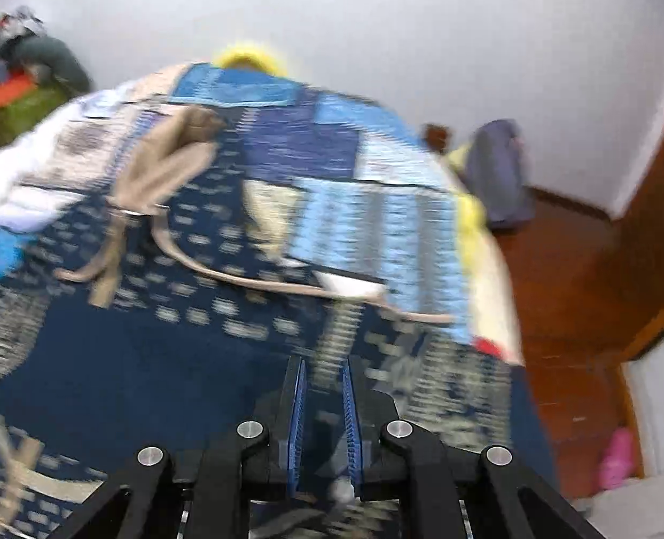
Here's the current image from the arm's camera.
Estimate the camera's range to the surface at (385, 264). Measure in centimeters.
about 30.9 cm
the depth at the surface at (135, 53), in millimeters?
about 1061 mm
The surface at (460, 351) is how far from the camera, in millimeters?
about 239 mm
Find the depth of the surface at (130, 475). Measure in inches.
about 2.0 in
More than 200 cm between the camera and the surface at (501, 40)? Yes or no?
no
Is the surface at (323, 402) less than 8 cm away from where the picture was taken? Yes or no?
no
